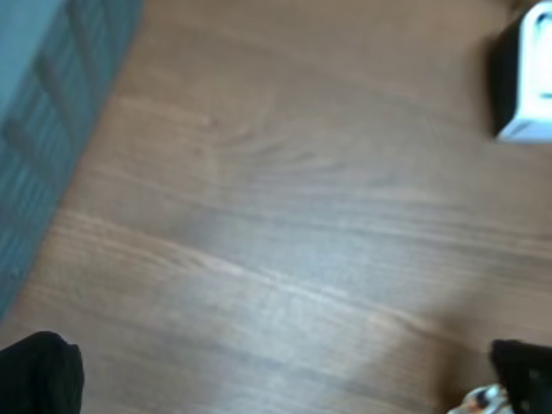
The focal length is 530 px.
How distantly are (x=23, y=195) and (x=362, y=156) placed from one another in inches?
12.05

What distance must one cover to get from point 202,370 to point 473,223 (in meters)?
0.29

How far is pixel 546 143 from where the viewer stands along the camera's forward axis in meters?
0.55

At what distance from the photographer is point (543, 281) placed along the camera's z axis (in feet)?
1.70

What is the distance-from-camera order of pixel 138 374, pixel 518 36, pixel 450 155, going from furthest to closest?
pixel 450 155
pixel 518 36
pixel 138 374

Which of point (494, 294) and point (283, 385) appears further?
point (494, 294)

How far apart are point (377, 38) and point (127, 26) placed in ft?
0.84

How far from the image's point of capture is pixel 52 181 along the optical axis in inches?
15.06

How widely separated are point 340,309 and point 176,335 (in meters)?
0.14

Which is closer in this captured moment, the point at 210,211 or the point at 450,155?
the point at 210,211

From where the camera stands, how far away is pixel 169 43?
0.51 metres

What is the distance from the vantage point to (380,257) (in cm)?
49.9

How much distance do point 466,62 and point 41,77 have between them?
44.4 centimetres

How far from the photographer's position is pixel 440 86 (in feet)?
1.79

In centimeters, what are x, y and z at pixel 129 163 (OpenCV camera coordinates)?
(-13.0, -4.0, 48.2)

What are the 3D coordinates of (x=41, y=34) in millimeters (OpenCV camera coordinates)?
(-92, -68, 213)

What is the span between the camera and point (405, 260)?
1.647ft

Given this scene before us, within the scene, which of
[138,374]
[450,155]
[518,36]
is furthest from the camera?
[450,155]

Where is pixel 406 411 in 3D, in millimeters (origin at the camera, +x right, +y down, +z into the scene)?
(118, 184, 474)

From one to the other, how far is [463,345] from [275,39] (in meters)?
0.35

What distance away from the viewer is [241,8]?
1.737ft

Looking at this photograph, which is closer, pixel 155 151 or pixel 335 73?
pixel 155 151

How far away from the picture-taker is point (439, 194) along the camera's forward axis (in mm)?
521
